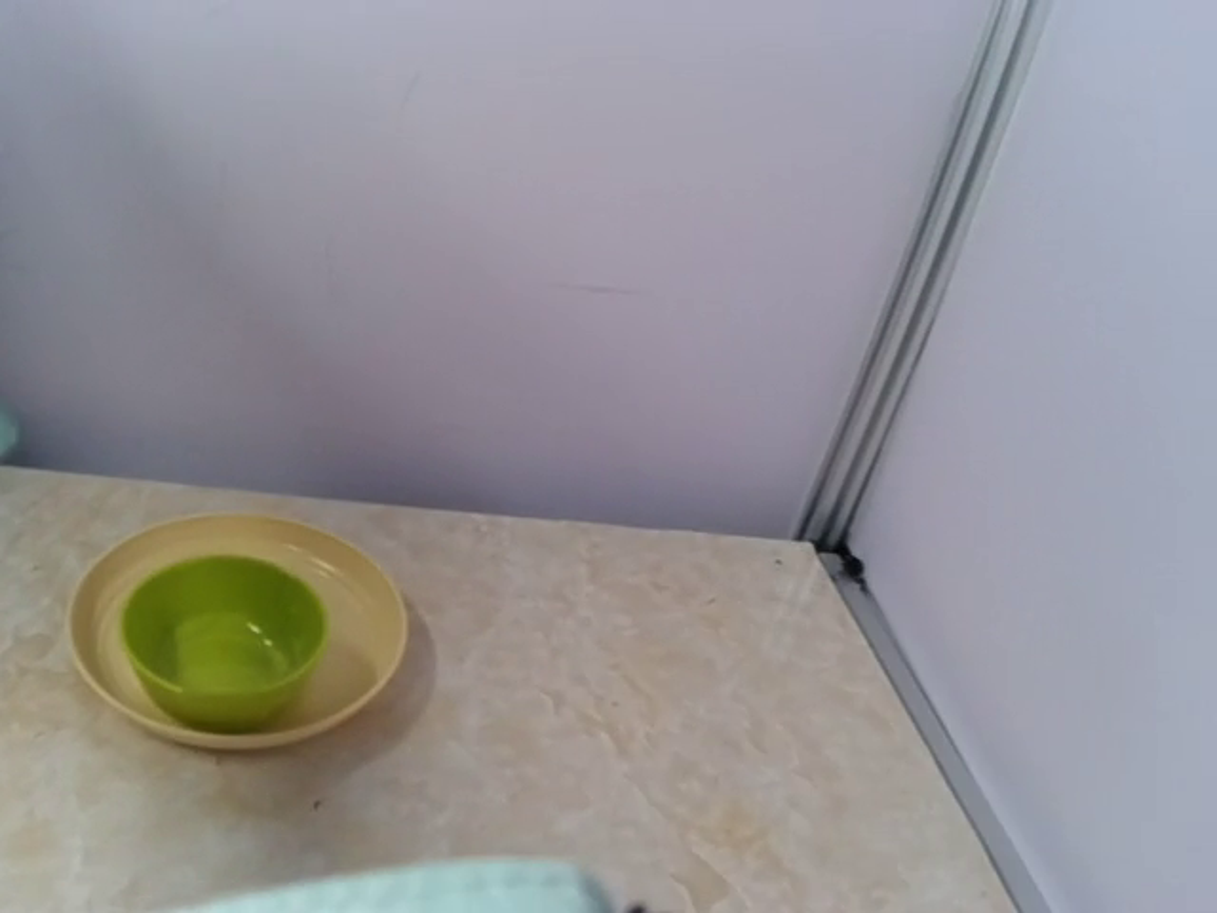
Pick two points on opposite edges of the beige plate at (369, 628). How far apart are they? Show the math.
Physical size ≈ 19.6 cm
Edges: (71, 633), (407, 633)
Size in the image = 407 - 71 = 336 px
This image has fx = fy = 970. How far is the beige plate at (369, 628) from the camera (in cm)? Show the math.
Distance = focal length · physical size / size in the image = 970 · 19.6 / 336 = 56.6 cm
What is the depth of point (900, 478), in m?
0.780
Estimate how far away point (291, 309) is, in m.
0.678
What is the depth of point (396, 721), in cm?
54.2
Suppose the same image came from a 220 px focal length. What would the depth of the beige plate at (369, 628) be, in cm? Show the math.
Distance = focal length · physical size / size in the image = 220 · 19.6 / 336 = 12.8 cm
